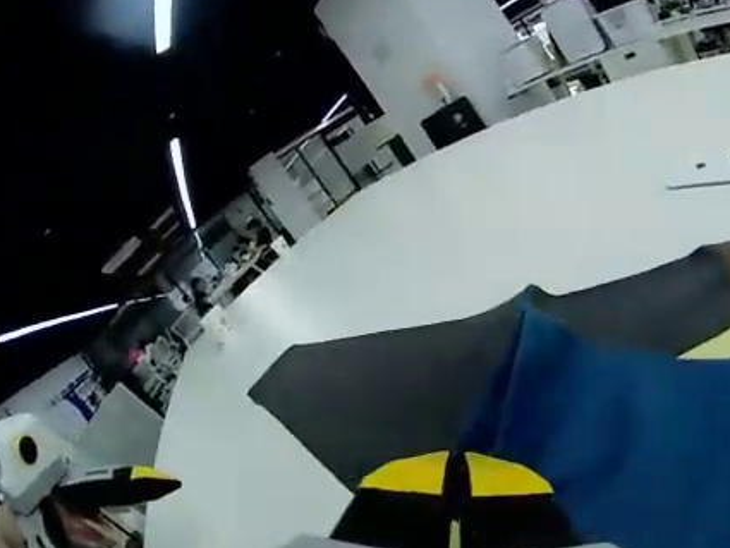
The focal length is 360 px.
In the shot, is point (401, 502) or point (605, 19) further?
point (605, 19)

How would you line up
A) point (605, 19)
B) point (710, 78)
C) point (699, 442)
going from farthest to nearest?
point (605, 19) > point (710, 78) > point (699, 442)

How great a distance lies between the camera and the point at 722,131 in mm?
188

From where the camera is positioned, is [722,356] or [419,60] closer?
[722,356]

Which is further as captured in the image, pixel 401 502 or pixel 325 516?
pixel 325 516

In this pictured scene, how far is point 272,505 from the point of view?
20.3 cm

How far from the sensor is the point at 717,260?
0.368 ft

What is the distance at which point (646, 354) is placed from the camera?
11.2 centimetres

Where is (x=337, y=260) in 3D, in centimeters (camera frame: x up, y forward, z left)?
(2.6, 70.3, 5.4)

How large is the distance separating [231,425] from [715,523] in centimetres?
41.8

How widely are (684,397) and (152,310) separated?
6.231m

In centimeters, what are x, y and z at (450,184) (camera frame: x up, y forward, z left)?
(16.2, 62.7, -15.1)

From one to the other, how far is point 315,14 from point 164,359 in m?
4.940

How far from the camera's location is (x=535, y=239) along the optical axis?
0.879ft

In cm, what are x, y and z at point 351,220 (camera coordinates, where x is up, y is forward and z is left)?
(15.2, 103.8, 4.2)

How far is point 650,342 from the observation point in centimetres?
11.6

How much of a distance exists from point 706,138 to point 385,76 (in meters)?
2.928

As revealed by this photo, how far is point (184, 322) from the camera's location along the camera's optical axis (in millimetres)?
5096

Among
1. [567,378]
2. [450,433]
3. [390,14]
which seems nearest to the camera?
[567,378]

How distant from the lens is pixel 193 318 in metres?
5.127

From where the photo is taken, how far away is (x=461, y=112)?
7.423 ft

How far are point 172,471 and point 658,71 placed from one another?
1.097 metres

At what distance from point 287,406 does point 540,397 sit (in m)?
0.234
